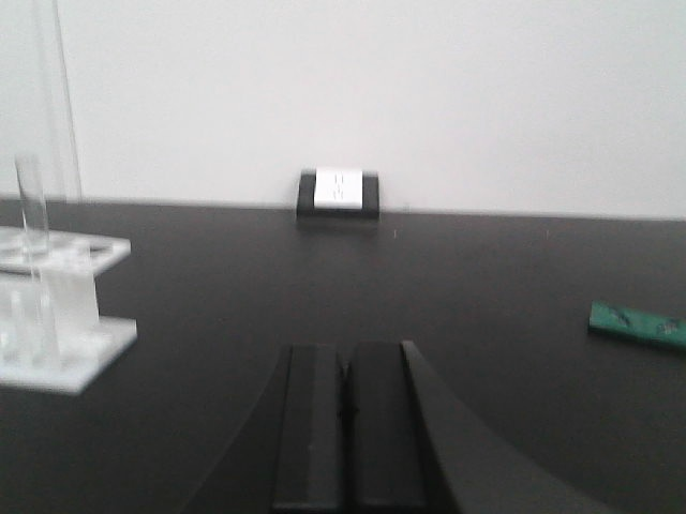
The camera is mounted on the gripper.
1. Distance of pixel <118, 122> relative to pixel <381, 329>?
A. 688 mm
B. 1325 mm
A
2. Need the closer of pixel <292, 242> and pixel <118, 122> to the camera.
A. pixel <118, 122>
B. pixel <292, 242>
B
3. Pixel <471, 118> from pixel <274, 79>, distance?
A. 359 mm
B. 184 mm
A
